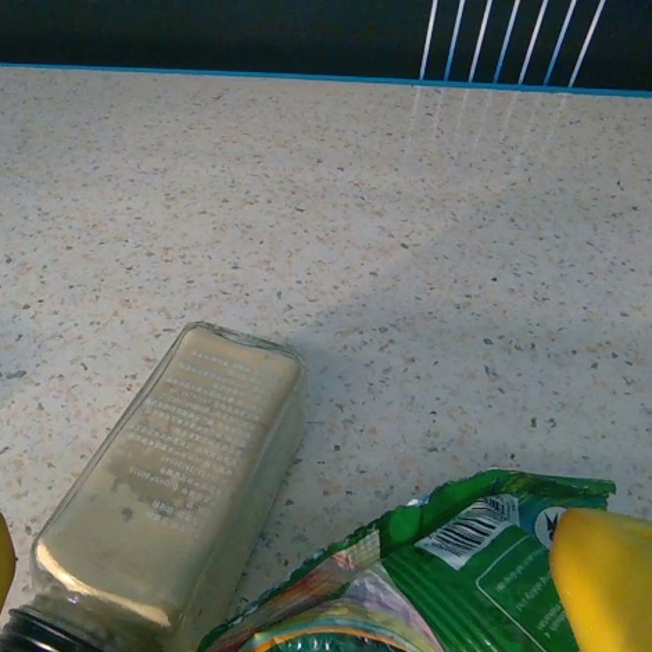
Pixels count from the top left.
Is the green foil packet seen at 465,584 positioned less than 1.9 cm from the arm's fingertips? no
